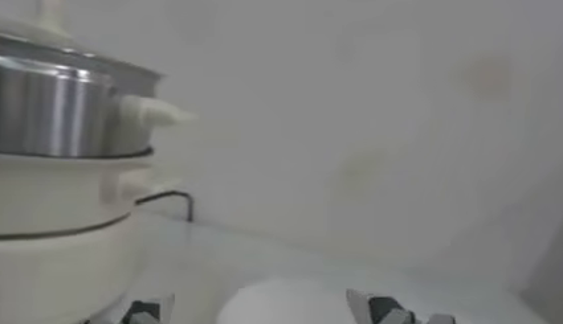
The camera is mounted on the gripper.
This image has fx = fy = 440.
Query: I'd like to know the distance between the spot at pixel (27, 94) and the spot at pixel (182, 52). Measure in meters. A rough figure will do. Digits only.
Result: 0.45
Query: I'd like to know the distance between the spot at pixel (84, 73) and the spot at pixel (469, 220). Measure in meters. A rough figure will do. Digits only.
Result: 0.61
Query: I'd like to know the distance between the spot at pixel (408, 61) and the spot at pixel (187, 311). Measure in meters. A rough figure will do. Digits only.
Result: 0.49
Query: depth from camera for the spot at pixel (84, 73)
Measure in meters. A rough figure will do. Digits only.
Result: 0.31
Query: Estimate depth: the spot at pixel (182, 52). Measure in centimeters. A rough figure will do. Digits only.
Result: 71
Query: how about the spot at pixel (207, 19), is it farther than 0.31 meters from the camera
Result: Yep
